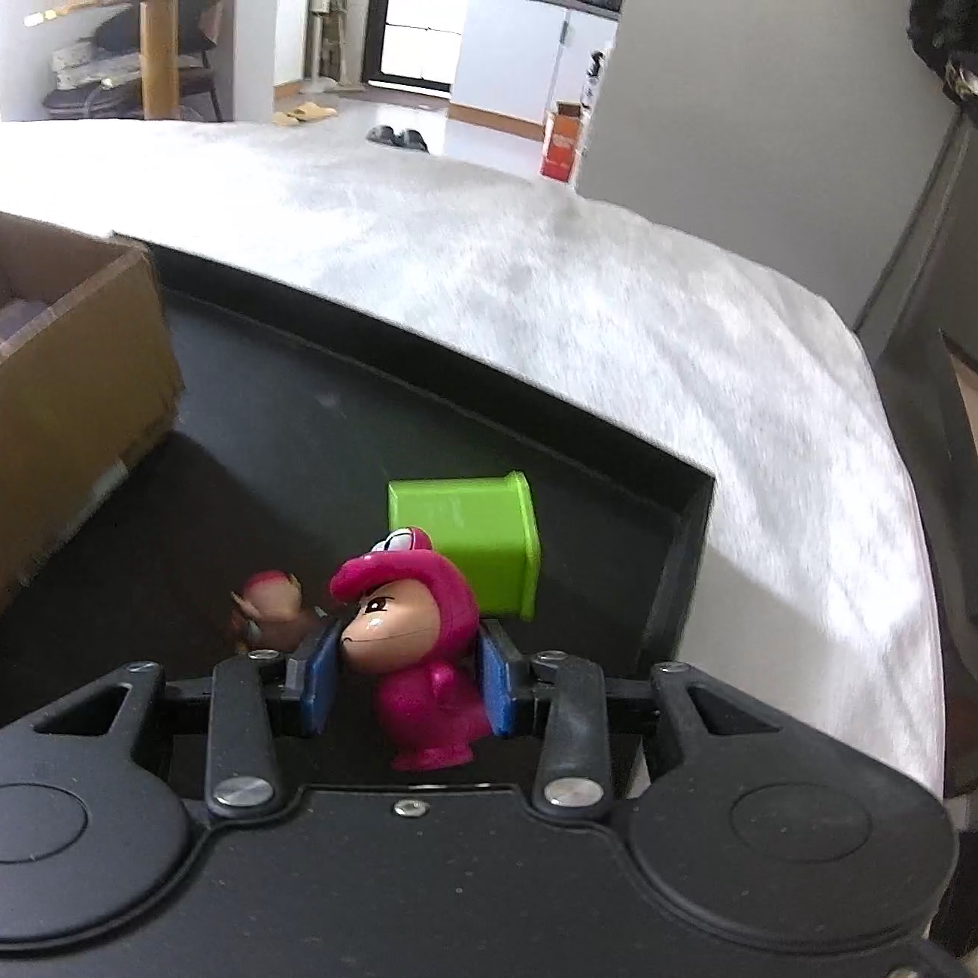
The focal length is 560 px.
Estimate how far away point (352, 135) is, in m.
2.075
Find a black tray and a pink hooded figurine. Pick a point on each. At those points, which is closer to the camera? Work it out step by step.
Black tray: at (313, 402), depth ~ 29.2 cm
Pink hooded figurine: at (414, 626), depth ~ 12.7 cm
Comparison: 12.7 < 29.2
Closer to the camera: pink hooded figurine
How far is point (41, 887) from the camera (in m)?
0.034
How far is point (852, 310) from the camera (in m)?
1.225
